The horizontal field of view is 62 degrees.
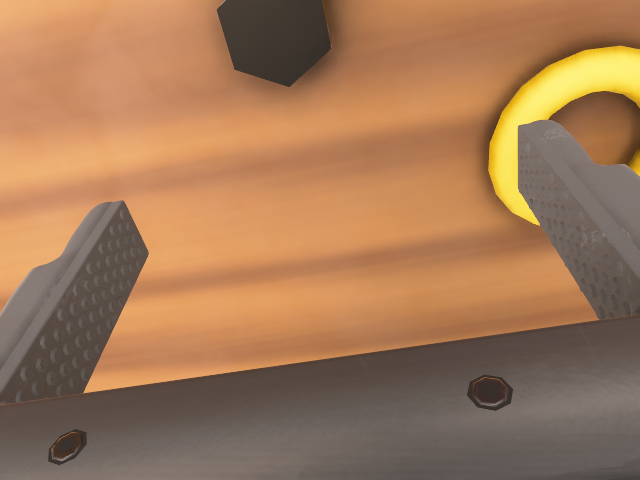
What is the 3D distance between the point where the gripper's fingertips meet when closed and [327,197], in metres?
0.078

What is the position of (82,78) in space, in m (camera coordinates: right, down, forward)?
(-0.090, -0.061, 0.201)

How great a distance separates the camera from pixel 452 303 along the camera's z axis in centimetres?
26.3

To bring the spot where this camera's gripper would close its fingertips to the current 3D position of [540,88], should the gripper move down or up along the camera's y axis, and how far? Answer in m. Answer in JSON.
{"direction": "up", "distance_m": 0.041}

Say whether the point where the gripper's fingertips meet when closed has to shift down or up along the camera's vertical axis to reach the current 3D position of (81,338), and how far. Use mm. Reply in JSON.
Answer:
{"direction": "down", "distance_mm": 36}

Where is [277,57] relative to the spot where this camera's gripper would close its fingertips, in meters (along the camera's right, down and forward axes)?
(-0.014, -0.050, 0.031)

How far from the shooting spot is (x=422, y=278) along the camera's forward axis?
25.4 cm

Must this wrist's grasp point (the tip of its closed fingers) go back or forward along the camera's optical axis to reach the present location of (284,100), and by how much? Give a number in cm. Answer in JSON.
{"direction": "forward", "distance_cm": 5.3}

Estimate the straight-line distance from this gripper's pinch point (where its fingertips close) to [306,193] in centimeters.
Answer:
7.7

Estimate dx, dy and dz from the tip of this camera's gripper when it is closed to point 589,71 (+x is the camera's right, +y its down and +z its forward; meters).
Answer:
(0.094, -0.045, 0.032)

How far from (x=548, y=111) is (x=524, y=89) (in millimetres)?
12

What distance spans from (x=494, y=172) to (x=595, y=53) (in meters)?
0.053

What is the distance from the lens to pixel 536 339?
0.206ft

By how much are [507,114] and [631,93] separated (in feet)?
0.142

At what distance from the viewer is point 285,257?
0.813ft

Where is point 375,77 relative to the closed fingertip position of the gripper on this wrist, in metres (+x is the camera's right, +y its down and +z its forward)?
(0.021, -0.048, 0.048)

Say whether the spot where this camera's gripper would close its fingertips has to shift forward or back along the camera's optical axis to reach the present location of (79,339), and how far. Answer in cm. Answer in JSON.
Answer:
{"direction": "back", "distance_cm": 3.2}

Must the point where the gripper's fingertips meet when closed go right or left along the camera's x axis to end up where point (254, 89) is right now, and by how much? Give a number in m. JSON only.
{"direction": "left", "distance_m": 0.025}

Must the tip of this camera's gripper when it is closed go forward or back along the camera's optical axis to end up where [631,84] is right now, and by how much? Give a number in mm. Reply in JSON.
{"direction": "forward", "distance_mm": 34}

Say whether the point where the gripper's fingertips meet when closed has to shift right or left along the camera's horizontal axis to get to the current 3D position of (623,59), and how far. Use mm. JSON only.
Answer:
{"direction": "right", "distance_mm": 105}
